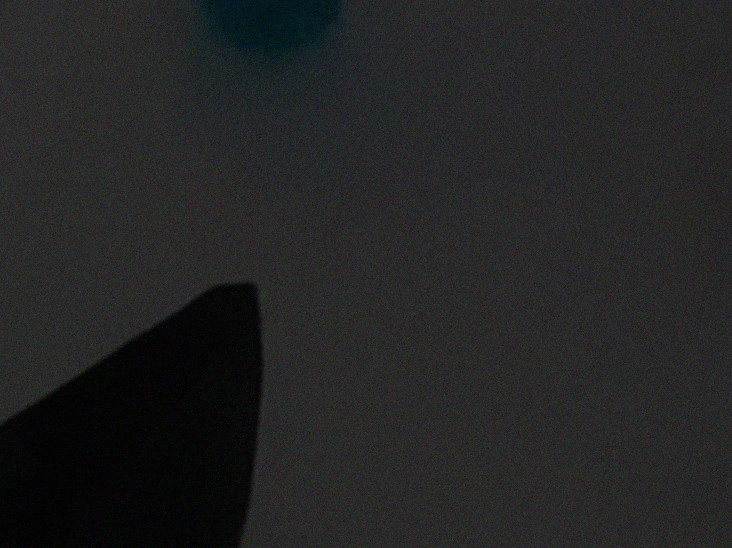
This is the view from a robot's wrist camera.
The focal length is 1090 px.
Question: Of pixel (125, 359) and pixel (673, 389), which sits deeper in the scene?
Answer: Pixel (673, 389)

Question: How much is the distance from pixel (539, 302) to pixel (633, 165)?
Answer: Roughly 7.1 cm

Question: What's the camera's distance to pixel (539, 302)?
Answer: Roughly 37.1 cm

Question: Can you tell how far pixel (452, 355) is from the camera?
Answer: Roughly 35.9 cm

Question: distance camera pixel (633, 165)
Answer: Roughly 40.0 cm

